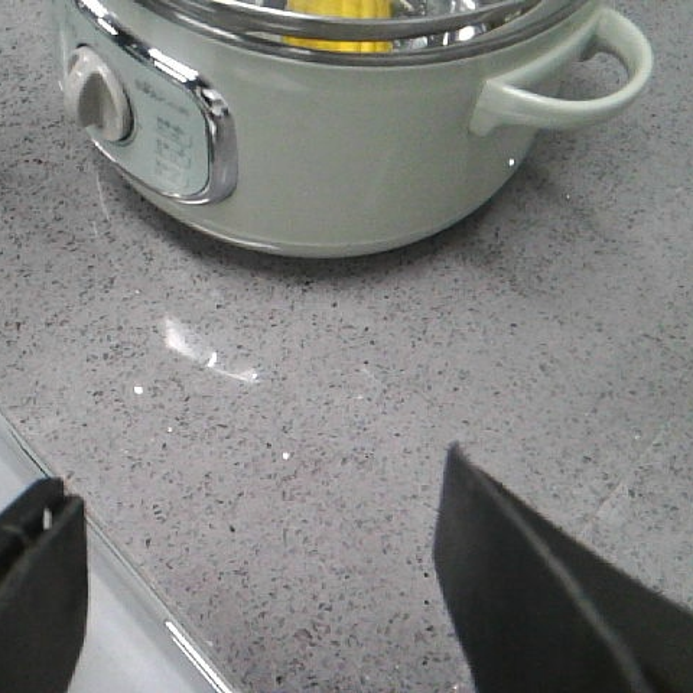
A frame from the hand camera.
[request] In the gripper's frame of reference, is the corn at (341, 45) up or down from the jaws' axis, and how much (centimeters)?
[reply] 8 cm up
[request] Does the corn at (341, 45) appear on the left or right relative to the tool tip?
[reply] right
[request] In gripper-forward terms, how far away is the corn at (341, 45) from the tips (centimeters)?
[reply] ~16 cm
